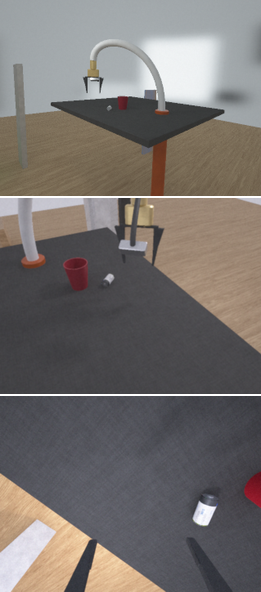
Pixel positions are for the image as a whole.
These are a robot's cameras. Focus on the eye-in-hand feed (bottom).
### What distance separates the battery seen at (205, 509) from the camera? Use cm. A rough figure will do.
That's 20 cm.

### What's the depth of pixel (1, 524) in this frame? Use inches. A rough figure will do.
Estimated at 56 in.

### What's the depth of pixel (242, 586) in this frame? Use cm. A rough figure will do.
Roughly 33 cm.

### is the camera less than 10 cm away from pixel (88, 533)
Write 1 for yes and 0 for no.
0

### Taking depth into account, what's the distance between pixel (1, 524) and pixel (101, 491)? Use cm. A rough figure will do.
Looks like 189 cm.

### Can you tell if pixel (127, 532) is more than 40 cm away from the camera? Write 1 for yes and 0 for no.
0

